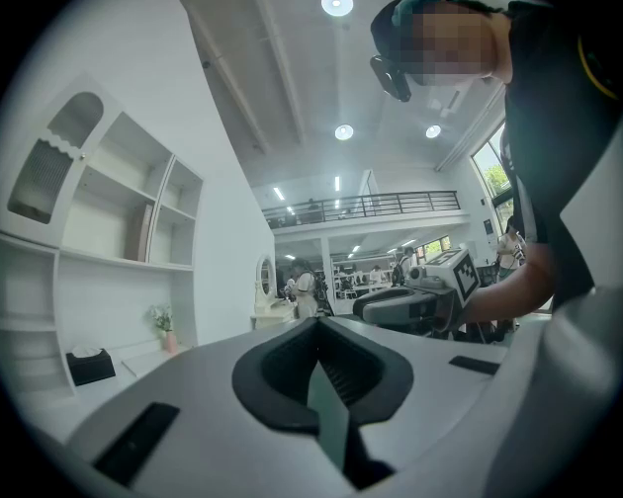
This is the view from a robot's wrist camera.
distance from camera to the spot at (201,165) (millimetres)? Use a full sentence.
The distance between the lens and the spot at (201,165) is 1121 mm.
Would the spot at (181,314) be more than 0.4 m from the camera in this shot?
Yes.
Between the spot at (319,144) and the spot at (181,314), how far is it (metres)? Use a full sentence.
The direct distance between the spot at (181,314) and the spot at (319,144) works out to 6.173 m.
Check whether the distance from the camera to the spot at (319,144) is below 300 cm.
No.
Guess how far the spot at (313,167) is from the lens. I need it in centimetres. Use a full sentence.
From where the picture was taken, the spot at (313,167) is about 537.9 cm away.
